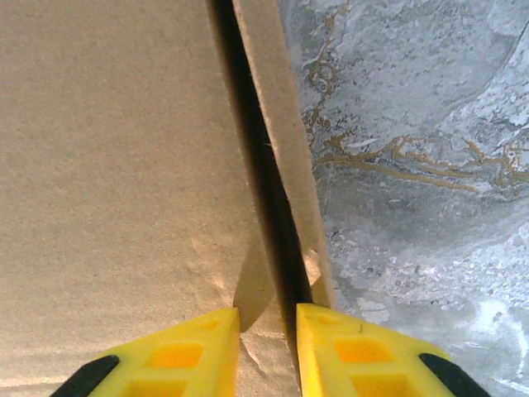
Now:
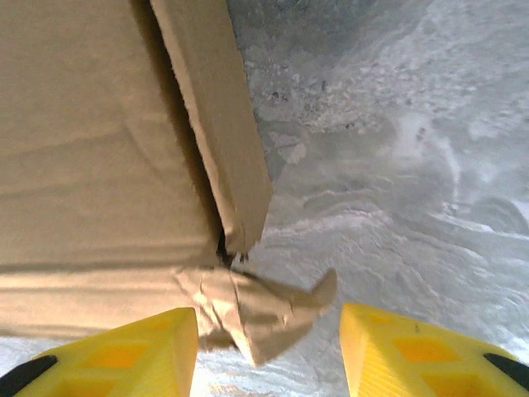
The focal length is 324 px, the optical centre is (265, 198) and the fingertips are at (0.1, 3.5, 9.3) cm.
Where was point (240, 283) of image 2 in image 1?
out of view
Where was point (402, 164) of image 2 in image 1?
[476, 337]
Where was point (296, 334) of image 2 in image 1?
out of view
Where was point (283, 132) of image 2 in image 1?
[371, 299]
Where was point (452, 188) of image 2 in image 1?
[519, 361]
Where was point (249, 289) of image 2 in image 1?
out of view
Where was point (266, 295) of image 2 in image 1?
out of view
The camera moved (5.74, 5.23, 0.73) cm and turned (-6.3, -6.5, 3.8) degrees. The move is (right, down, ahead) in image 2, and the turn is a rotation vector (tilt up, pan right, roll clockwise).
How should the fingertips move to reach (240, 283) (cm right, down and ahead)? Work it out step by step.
In image 1: out of view, so can't triangulate
Estimated depth: about 10.1 cm
Right of the camera = (x - centre x) * depth / focal length = (240 - 265) * 10.1 / 324 = -0.8 cm
Down from the camera = (y - centre y) * depth / focal length = (283 - 198) * 10.1 / 324 = 2.6 cm
From the fingertips = (right, down, depth) - fingertips = (-0.8, 2.6, 10.1) - (0.1, 3.5, 9.3) = (-0.9, -0.9, 0.8) cm
Would the fingertips close on that exact spot? maybe
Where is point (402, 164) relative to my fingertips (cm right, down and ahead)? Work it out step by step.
In image 1: (476, 337)
Lens distortion: small
Corrected for the turn = (476, 337) rotated by (6.3, 6.5, -3.8) degrees = (531, 291)
Shift in x = 531 - 402 = 129 px
Pixels from centre = 531 - 265 = 266 px
Depth = (focal length * move right - pixels from centre * move ahead) / shift = (324 * 5.74 - 266 * 0.73) / 129 = (1859.76 - 194.18) / 129 = 1665.58 / 129 = 12.9 cm
Right of the camera = (x - centre x) * depth / focal length = (402 - 265) * 12.9 / 324 = 5.5 cm
Down from the camera = (y - centre y) * depth / focal length = (164 - 198) * 12.9 / 324 = -1.4 cm
From the fingertips = (right, down, depth) - fingertips = (5.5, -1.4, 12.9) - (0.1, 3.5, 9.3) = (5.4, -4.9, 3.6) cm
Would the fingertips close on that exact spot? no
